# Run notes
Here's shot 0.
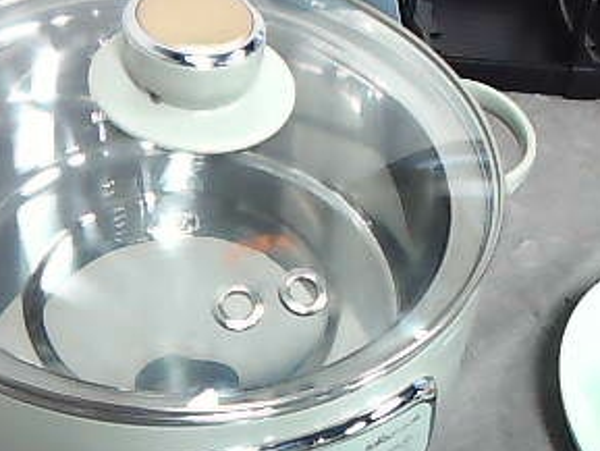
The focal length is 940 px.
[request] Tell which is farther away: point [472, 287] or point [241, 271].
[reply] Point [241, 271]
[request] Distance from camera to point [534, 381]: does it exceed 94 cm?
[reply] No
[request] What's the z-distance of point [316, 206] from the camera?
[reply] 49.1 cm
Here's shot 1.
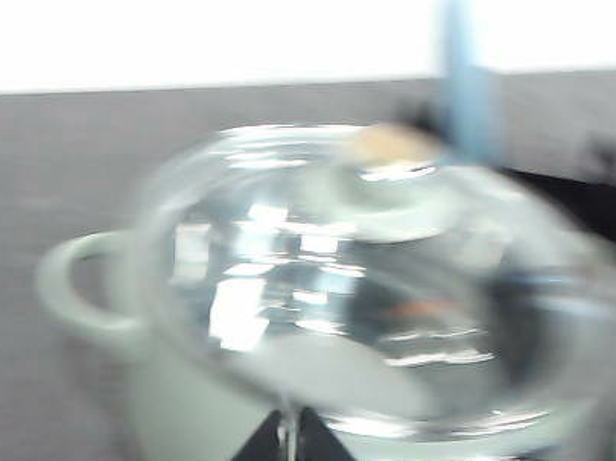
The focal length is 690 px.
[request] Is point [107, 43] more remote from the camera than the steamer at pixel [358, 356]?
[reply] Yes
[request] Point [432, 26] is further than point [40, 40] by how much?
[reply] 20.5 cm
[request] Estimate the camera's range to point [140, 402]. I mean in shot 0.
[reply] 29.5 cm
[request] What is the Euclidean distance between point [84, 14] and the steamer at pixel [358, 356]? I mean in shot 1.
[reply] 50.2 cm
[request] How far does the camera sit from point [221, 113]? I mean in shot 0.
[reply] 34.1 cm
